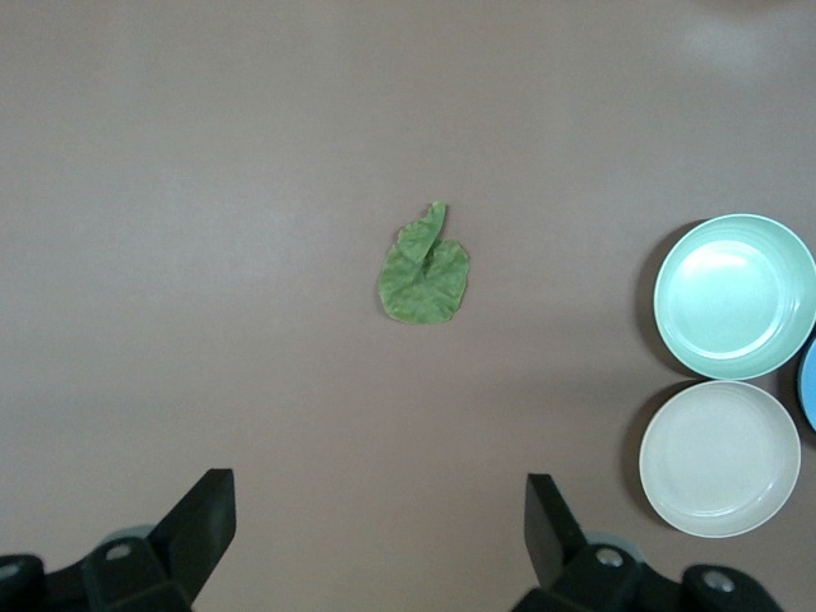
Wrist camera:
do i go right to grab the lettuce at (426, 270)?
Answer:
Yes.
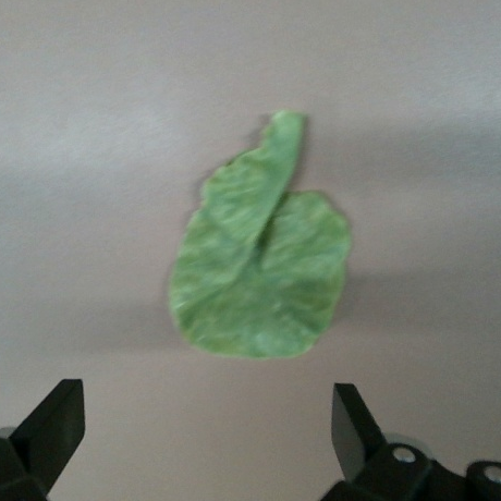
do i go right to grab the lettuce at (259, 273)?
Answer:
Yes.
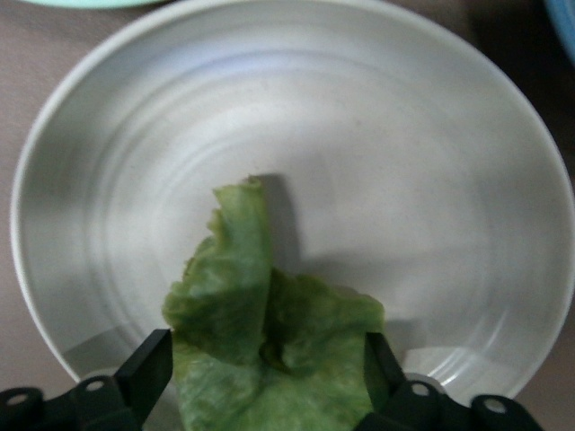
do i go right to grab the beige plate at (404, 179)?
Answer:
Yes.
